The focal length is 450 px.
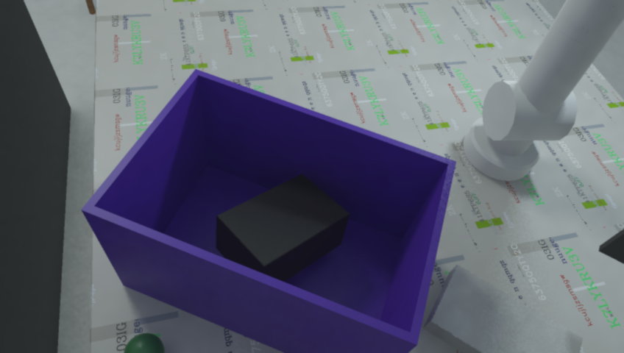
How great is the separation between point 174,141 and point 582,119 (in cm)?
69.3

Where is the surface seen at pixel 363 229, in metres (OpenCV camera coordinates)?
(0.069, 0.071, 0.603)

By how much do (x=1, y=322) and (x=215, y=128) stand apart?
72.9 cm

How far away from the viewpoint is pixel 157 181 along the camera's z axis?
0.492 meters

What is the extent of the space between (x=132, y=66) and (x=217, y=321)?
44.8 cm

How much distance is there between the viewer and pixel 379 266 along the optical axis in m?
0.574

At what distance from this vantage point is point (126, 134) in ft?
2.125

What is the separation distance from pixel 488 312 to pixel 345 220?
202 mm

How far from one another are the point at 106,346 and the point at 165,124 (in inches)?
9.67

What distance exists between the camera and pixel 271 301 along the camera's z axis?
392 mm

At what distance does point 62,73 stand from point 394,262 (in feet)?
5.683

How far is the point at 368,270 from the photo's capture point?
1.867ft

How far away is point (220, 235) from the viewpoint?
495 millimetres

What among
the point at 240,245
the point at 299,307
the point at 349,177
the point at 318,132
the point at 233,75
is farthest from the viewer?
the point at 233,75

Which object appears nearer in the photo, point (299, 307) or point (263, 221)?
point (299, 307)

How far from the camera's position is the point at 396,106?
752mm

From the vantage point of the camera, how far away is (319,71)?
77.7cm

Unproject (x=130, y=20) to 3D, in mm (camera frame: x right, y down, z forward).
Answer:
(-319, -275, 793)

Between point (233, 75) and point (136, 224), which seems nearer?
point (136, 224)

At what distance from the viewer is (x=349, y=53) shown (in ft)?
2.676

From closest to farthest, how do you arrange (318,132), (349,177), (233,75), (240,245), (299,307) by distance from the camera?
(299,307) → (240,245) → (318,132) → (349,177) → (233,75)

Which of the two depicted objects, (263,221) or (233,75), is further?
(233,75)

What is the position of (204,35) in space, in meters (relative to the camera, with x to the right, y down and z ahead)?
(-0.188, -0.248, 0.794)
